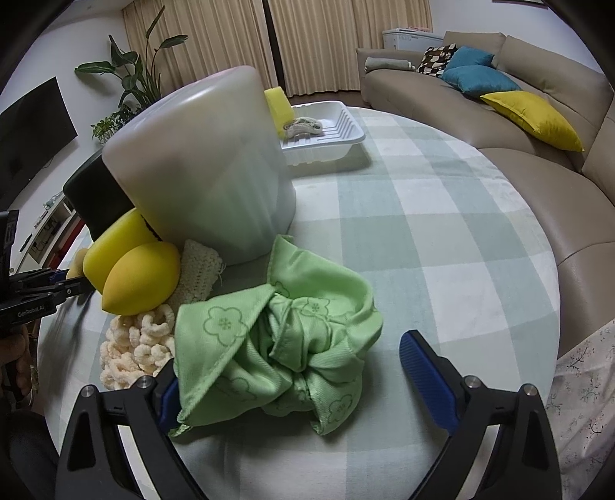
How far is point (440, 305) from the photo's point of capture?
125 mm

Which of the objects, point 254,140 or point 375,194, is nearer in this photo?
point 254,140

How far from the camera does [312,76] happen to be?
201.3 centimetres

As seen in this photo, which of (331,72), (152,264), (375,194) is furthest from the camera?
(331,72)

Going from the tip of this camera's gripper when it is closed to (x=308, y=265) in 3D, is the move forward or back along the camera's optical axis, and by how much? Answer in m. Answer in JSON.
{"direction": "back", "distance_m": 0.027}

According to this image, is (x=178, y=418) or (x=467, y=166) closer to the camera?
(x=178, y=418)

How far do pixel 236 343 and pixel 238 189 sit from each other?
0.085 m

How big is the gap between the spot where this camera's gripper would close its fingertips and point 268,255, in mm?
67

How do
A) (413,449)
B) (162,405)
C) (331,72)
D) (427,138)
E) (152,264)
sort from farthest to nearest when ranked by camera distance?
(331,72) > (427,138) > (152,264) > (413,449) > (162,405)

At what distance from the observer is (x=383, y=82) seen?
1.028 meters

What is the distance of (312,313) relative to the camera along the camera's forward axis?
0.287 ft

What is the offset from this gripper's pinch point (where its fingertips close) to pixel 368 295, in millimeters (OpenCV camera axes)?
(23, -25, -38)

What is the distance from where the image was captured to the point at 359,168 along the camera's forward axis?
0.225 metres

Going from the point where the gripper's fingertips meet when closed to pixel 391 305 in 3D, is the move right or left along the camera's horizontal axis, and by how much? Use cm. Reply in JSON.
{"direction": "right", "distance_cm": 4.8}

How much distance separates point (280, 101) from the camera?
0.851 feet

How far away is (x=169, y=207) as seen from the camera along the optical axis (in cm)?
11.4

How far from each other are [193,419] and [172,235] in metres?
0.114

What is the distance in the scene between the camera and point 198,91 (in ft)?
0.264

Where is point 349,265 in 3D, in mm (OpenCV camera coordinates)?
(27, -1, 153)

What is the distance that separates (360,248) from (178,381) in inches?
5.34

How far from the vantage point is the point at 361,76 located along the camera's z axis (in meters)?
1.494

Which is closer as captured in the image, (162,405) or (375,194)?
(162,405)

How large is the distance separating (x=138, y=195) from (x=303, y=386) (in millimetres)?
131

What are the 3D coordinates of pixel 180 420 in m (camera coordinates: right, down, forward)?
(-0.044, 0.053, 0.061)

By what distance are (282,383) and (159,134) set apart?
0.377 ft

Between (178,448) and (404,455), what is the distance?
123 mm

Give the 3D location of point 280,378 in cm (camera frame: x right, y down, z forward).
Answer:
(-0.9, 3.7, 7.3)
